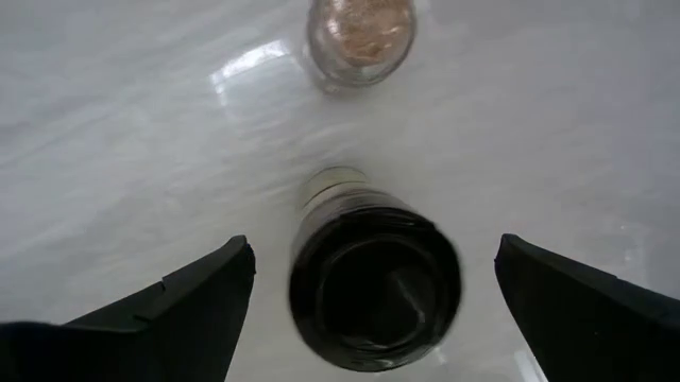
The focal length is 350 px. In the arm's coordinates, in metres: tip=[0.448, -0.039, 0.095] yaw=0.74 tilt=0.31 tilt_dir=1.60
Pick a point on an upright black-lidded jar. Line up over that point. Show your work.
Upright black-lidded jar: pixel (374, 285)
Spot straight below the gripper: (374, 253)
Error right in the image ≈ -0.006 m
Error up in the image ≈ -0.002 m
Image right, in the arm's axes = (cos(yaw), sin(yaw)) = (cos(0.74), sin(0.74)) = (0.738, 0.674)
Image up, in the arm's axes = (-sin(yaw), cos(yaw)) = (-0.674, 0.738)
Move = error right · image right + error up · image up = -0.006 · (0.738, 0.674) + (-0.002) · (-0.674, 0.738) = (-0.003, -0.006) m
New position = tip + move = (0.448, -0.039) + (-0.003, -0.006) = (0.445, -0.045) m
Length of the move = √((-0.003)² + (-0.006)²) = 0.007 m
Lined up to begin with (within 0.02 m)? 0.007 < 0.02, so yes
